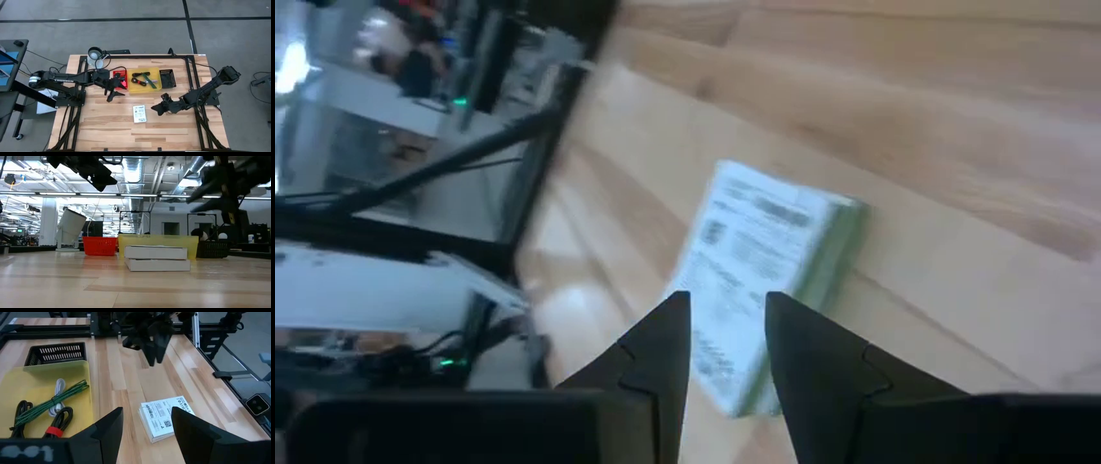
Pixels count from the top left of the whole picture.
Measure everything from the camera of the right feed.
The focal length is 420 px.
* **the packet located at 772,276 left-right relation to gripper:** right
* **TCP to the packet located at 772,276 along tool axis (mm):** 84
